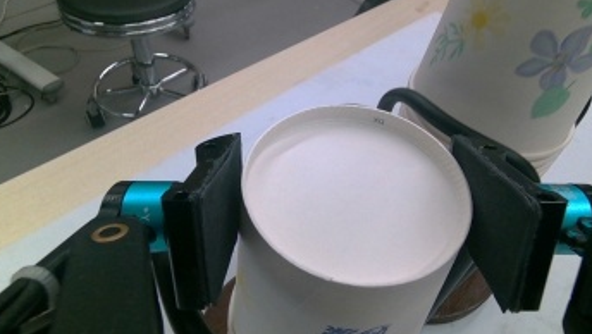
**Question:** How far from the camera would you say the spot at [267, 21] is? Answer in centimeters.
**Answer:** 173.9 cm

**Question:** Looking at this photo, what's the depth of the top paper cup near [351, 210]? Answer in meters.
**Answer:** 0.086 m

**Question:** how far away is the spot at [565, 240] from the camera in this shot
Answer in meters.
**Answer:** 0.074 m

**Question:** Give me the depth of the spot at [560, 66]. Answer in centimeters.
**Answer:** 11.6 cm

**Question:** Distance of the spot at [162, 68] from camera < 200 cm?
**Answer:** yes

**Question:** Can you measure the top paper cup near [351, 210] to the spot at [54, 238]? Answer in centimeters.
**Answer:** 22.2 cm

